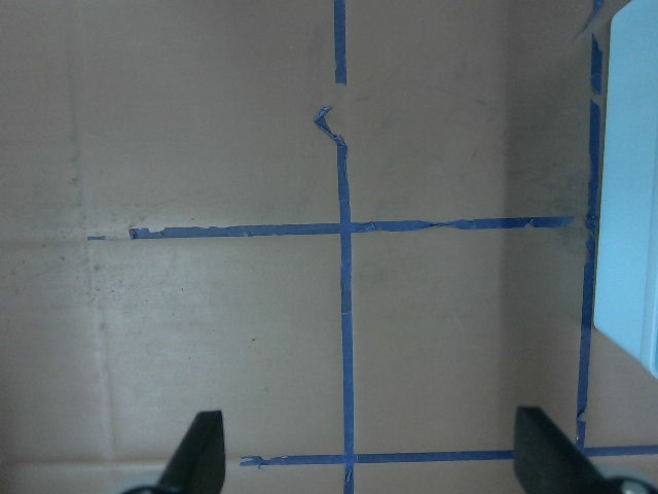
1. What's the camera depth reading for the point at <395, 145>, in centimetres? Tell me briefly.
Roughly 45.1 cm from the viewpoint.
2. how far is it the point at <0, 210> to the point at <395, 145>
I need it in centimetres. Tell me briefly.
That's roughly 38.9 cm.
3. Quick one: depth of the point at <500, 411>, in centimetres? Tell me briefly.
It's about 48.8 cm away.
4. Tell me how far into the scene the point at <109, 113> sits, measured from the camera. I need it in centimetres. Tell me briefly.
Approximately 44.8 cm.
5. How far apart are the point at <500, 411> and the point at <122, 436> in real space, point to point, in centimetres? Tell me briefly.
Looks like 39.2 cm.
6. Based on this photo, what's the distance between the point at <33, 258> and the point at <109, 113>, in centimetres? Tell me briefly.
Estimated: 16.3 cm.
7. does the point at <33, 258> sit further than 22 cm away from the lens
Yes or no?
yes
